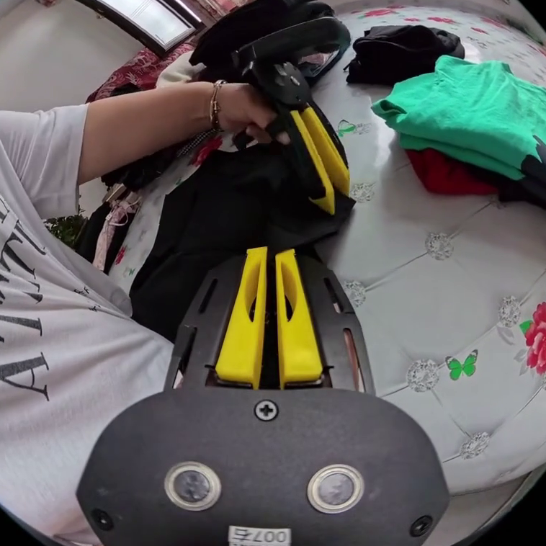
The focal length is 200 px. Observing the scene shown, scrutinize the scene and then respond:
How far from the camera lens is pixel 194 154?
562 mm

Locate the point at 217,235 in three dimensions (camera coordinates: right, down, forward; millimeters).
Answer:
(-100, -66, 350)

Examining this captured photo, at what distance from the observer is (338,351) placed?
0.068 m

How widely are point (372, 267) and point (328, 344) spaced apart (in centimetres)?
16.9

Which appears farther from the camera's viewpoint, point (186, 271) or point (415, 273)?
point (186, 271)

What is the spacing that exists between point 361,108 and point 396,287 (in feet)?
1.076

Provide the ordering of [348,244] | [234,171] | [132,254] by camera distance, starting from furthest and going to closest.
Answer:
[132,254], [234,171], [348,244]

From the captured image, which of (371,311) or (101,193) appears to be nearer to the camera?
(371,311)

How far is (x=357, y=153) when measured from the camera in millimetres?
259

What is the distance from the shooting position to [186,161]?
22.77 inches

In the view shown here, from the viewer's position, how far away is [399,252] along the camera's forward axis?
0.651 feet

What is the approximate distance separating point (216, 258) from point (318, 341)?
0.945 ft

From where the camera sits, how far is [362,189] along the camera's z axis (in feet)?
0.789

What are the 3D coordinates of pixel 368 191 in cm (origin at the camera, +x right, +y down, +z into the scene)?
(12.6, -10.3, 23.5)

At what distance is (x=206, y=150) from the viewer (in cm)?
52.6

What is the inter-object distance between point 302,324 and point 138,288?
1.605 feet

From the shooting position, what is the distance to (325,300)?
0.085 metres

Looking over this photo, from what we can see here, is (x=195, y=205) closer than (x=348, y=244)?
No

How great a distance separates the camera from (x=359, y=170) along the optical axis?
24.9 centimetres

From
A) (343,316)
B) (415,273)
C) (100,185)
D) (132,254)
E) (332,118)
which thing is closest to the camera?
(343,316)

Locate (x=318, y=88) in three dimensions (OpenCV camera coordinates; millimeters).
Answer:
(121, -436, 357)

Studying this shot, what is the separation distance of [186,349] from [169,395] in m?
0.021

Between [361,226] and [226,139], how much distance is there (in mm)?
471
